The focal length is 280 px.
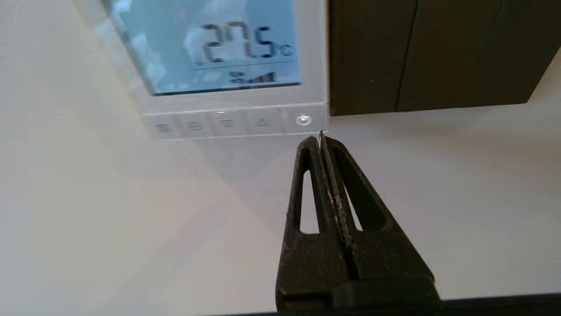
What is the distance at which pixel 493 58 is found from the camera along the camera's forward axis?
0.103 meters

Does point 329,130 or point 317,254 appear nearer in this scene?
point 317,254

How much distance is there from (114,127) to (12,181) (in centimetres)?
10.4

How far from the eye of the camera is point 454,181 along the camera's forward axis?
165mm

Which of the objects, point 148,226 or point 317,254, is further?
point 148,226

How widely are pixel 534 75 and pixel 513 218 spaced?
0.404 feet

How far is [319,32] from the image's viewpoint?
95 mm

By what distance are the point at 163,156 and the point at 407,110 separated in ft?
0.435

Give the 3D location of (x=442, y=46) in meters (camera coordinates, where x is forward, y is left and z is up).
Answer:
(0.101, -0.058, 0.041)

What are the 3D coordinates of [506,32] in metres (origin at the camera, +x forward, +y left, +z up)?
(0.097, -0.077, 0.044)

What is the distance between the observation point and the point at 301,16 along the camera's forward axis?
0.302 feet

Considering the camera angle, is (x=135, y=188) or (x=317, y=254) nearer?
(x=317, y=254)

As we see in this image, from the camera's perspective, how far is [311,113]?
0.117 m

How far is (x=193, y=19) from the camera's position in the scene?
0.096 m

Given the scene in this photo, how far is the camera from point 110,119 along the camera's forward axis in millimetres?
148

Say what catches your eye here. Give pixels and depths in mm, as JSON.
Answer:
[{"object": "panel", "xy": [232, 107], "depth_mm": 119}, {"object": "plain black plate", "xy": [420, 52], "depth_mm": 103}, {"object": "round button", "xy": [303, 119], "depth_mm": 119}]

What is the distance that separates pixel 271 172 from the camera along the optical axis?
0.170m

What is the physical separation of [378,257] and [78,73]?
149mm
